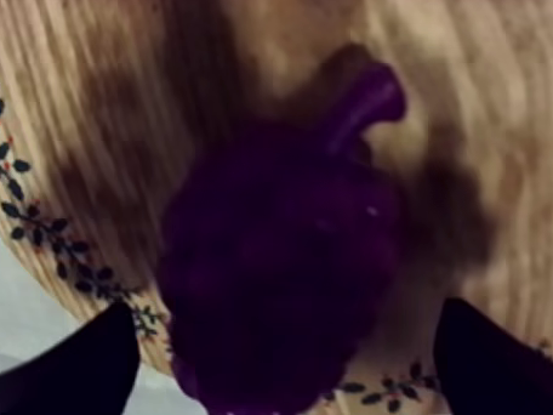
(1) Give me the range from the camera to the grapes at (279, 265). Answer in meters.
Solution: Approximately 0.111 m.
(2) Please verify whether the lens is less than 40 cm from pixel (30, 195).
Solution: yep
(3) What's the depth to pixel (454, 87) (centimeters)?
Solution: 12.5 cm, roughly.
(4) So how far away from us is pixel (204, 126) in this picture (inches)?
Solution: About 5.5 in from the camera.
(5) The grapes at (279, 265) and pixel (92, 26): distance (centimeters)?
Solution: It comes to 9.3 cm.
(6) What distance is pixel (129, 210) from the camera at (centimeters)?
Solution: Approximately 15.5 cm.
